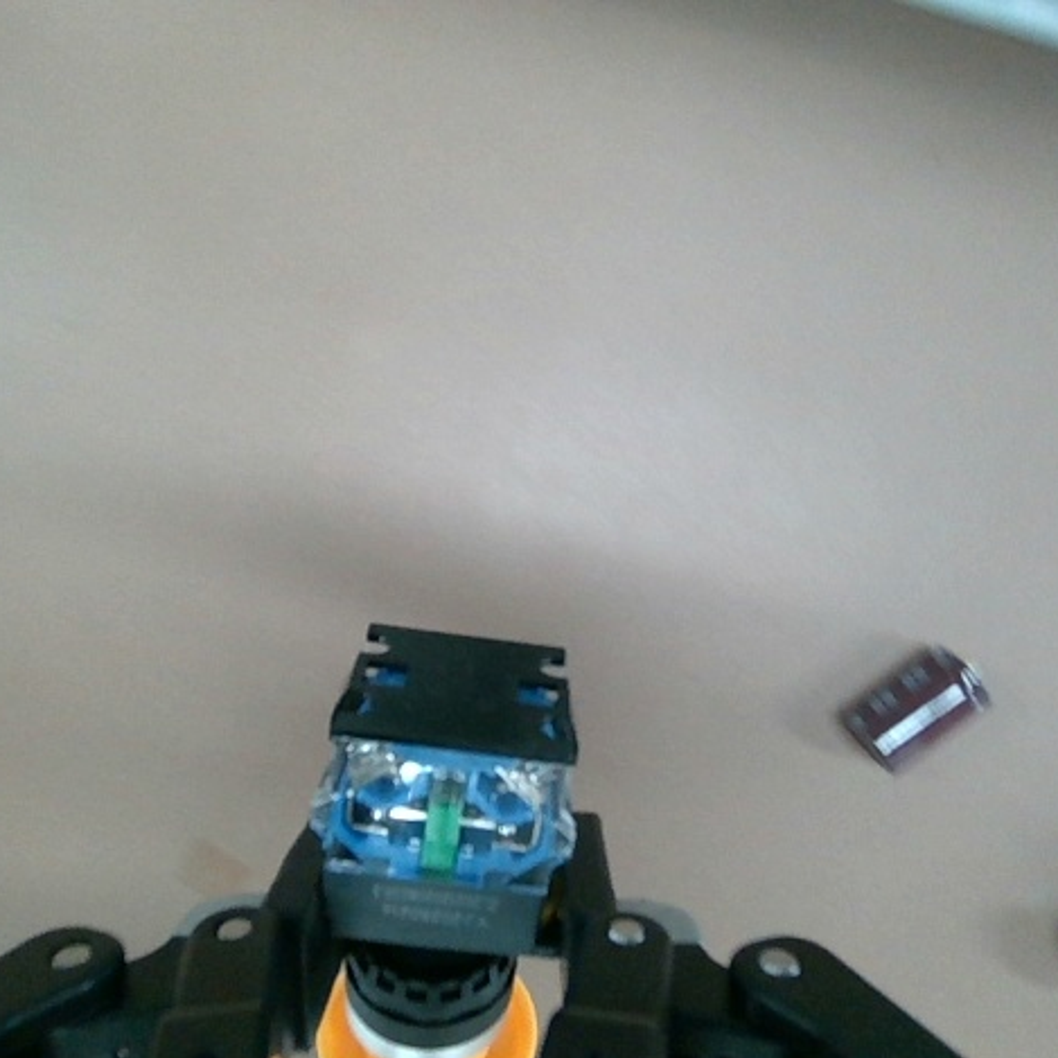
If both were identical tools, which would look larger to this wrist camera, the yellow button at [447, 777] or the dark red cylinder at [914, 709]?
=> The yellow button.
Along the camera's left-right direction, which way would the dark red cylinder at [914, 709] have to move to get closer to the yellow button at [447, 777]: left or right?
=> Left.
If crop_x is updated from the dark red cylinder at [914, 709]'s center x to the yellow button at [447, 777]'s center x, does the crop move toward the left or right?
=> Left.
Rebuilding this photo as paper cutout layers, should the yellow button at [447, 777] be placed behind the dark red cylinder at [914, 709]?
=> No.
